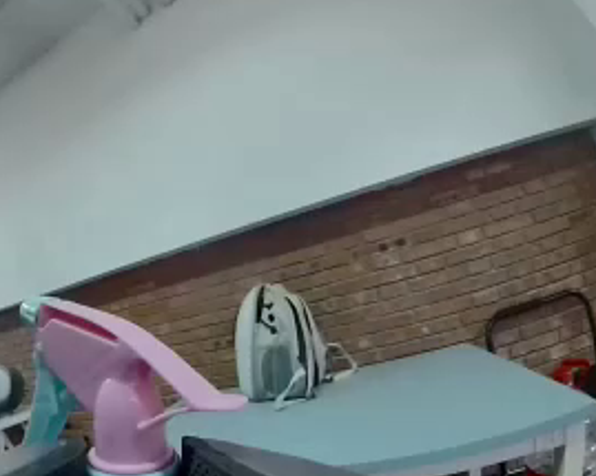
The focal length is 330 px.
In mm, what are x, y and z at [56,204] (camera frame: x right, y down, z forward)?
(-1277, -225, 1503)

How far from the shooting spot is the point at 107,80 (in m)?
1.593

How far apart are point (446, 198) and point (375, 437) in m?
1.049

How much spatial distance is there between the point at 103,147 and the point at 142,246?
0.616 m

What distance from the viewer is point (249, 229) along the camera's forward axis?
1.485 meters

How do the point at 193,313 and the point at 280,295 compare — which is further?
the point at 193,313

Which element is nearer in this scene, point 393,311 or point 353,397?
point 353,397

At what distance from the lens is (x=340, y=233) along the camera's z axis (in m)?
1.502

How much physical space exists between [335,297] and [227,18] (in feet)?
4.657

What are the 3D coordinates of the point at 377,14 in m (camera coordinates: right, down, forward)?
(0.427, -0.985, 1.506)

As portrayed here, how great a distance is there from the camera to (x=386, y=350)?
1406 millimetres

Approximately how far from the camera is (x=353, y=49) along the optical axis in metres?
1.487

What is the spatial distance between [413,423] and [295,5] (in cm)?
171.8

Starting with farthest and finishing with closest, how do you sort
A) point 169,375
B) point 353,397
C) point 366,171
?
point 366,171, point 353,397, point 169,375

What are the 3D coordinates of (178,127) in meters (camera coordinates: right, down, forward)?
(-0.523, -0.538, 1.500)

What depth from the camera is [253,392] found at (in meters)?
1.110

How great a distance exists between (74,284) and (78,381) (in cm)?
172.2

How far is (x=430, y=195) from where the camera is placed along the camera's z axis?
149.5cm

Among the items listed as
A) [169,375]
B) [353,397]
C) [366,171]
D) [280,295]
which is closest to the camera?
[169,375]

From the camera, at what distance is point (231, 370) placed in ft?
4.717

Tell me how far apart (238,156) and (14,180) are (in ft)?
4.776

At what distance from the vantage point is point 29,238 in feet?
4.899

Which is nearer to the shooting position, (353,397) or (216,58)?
(353,397)
